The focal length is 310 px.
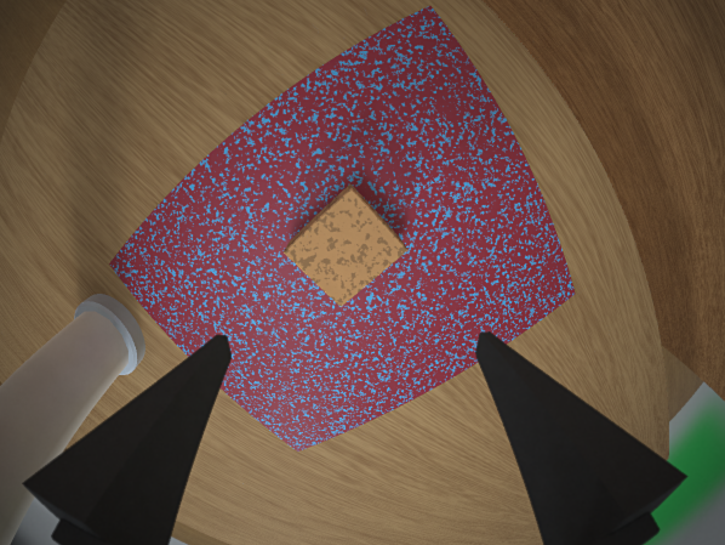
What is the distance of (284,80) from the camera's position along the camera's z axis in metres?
0.189

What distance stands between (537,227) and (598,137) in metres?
0.556

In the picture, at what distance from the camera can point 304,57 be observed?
7.23 inches

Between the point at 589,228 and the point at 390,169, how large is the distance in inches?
7.93

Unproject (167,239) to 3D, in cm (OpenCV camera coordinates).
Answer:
(-16.1, -2.7, 22.5)

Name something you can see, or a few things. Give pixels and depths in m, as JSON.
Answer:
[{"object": "box", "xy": [344, 247], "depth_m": 0.206}]

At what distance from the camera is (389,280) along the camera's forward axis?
0.250 metres

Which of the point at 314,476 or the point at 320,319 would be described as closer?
the point at 320,319

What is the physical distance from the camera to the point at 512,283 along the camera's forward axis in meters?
0.258

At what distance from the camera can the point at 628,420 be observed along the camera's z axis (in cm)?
38.5

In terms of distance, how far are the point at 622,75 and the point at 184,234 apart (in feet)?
2.213

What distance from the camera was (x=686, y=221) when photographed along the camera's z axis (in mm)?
409

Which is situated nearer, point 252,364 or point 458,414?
point 252,364

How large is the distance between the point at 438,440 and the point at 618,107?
2.143 ft

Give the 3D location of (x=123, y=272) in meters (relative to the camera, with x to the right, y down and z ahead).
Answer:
(-0.222, 0.001, 0.233)

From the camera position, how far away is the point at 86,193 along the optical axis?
20.3 centimetres

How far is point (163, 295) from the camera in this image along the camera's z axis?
24.3cm
